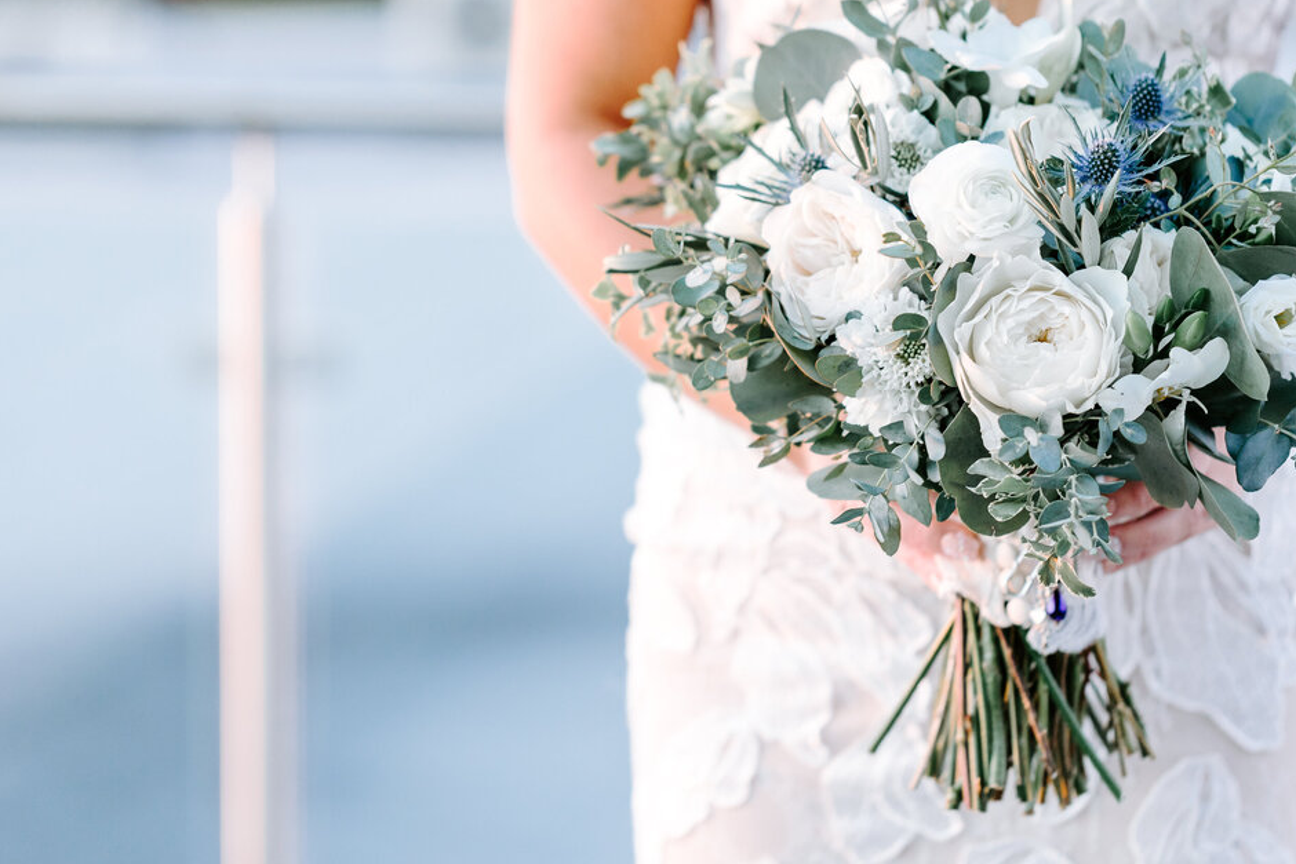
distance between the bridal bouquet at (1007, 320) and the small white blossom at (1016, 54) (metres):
0.158
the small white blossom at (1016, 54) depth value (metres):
1.056
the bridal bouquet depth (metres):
0.953
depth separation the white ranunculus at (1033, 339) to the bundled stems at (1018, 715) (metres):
0.211
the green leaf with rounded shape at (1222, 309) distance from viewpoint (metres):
0.954
